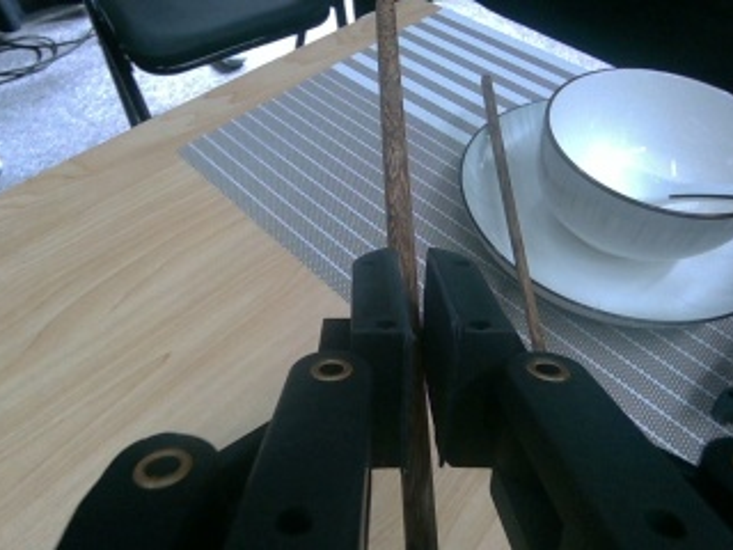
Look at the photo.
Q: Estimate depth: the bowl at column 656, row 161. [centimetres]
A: 27.5 centimetres
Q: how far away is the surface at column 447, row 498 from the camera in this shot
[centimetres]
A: 21.1 centimetres
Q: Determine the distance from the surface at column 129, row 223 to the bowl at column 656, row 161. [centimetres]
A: 31.4 centimetres
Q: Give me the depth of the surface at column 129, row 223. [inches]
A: 12.2 inches
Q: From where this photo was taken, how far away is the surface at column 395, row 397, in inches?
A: 3.1 inches
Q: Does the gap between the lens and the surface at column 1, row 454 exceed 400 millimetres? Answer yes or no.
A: no
